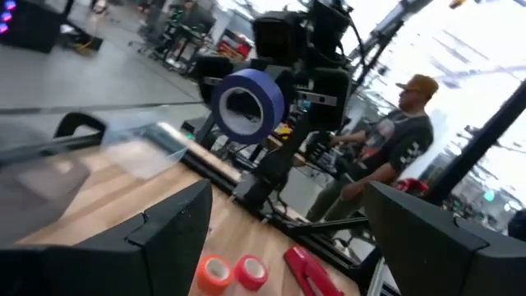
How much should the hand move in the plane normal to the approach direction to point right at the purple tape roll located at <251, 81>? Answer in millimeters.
22mm to the left, 34mm up
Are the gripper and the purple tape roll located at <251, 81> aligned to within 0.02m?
no
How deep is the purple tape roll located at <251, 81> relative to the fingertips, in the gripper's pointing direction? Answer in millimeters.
124mm
